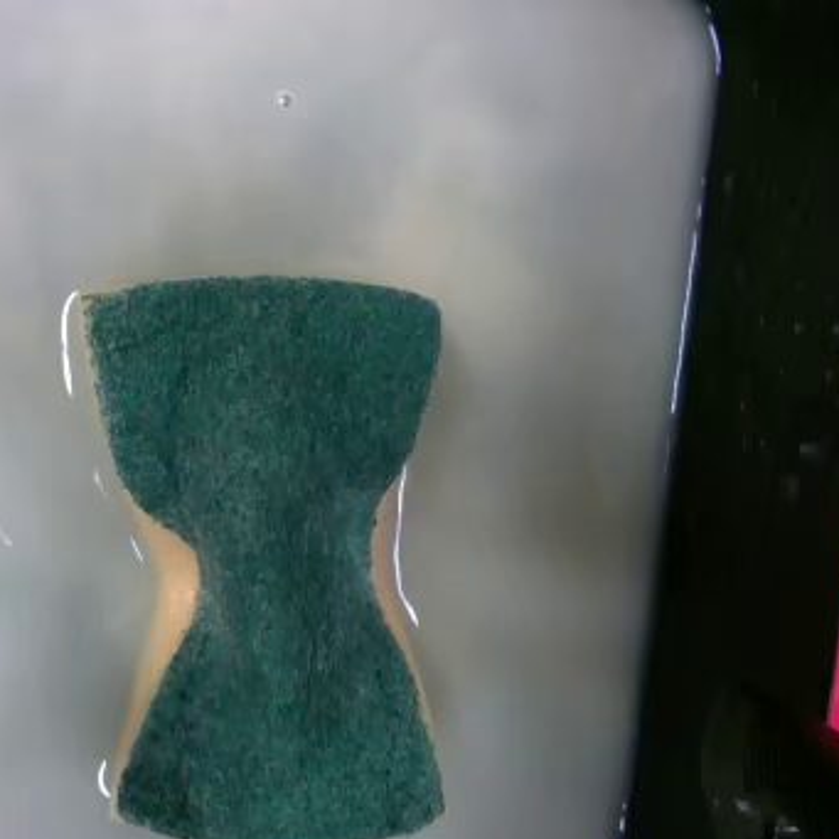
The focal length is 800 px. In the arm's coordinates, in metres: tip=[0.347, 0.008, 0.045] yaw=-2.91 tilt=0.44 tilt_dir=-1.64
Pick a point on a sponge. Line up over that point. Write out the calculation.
Sponge: pixel (262, 370)
Spot straight below the gripper: (276, 660)
Gap right in the picture ≈ -0.003 m
Gap up in the picture ≈ 0.044 m
Picture right, in the arm's axes = (cos(yaw), sin(yaw)) = (cos(-2.91), sin(-2.91)) = (-0.973, -0.230)
Picture up, in the arm's axes = (-sin(yaw), cos(yaw)) = (0.230, -0.973)
Move = gap right * picture right + gap up * picture up = -0.003 * (-0.973, -0.230) + 0.044 * (0.230, -0.973) = (0.013, -0.042) m
Target = tip + move = (0.347, 0.008) + (0.013, -0.042) = (0.360, -0.034) m
Length of the move = sqrt(0.013^2 + (-0.042)^2) = 0.044 m
Lined up already (within 0.02 m)? 0.044 >= 0.02, so no
